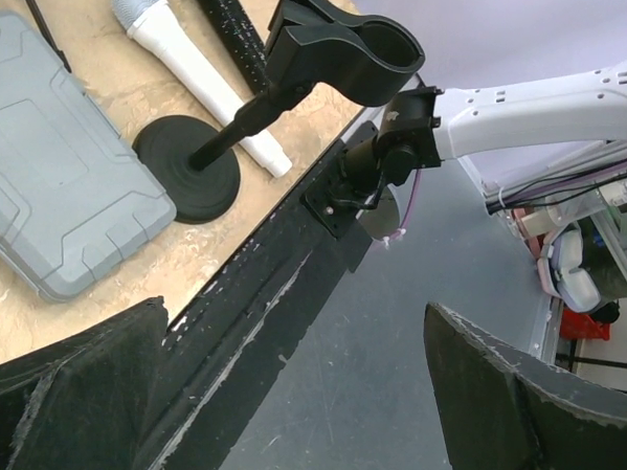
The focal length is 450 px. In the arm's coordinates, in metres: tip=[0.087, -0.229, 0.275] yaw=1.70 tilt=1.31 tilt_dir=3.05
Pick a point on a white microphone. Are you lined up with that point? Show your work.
White microphone: pixel (141, 10)
Spot straight below the gripper: (87, 371)
Offset right in the picture ≈ -0.023 m, ignoring height (the point only appears right of the landing spot because of the viewpoint)
Offset up in the picture ≈ 0.309 m
Picture right, in the arm's axes = (cos(yaw), sin(yaw)) = (cos(1.70), sin(1.70)) = (-0.129, 0.992)
Picture up, in the arm's axes = (-sin(yaw), cos(yaw)) = (-0.992, -0.129)
Move = offset right × picture right + offset up × picture up = -0.023 × (-0.129, 0.992) + 0.309 × (-0.992, -0.129) = (-0.304, -0.063) m
Target = tip + move = (0.087, -0.229) + (-0.304, -0.063) = (-0.217, -0.292) m
Length of the move = √((-0.304)² + (-0.063)²) = 0.310 m
Lined up (within 0.02 m)? 0.310 ≥ 0.02, so no
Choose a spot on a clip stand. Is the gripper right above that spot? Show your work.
Clip stand: pixel (351, 52)
Spot straight below the gripper: (87, 371)
Offset right in the picture ≈ 0.059 m
Offset up in the picture ≈ 0.170 m
Picture right, in the arm's axes = (cos(yaw), sin(yaw)) = (cos(1.70), sin(1.70)) = (-0.129, 0.992)
Picture up, in the arm's axes = (-sin(yaw), cos(yaw)) = (-0.992, -0.129)
Move = offset right × picture right + offset up × picture up = 0.059 × (-0.129, 0.992) + 0.170 × (-0.992, -0.129) = (-0.176, 0.037) m
Target = tip + move = (0.087, -0.229) + (-0.176, 0.037) = (-0.089, -0.192) m
Length of the move = √((-0.176)² + 0.037²) = 0.180 m
Lined up (within 0.02 m)? 0.180 ≥ 0.02, so no
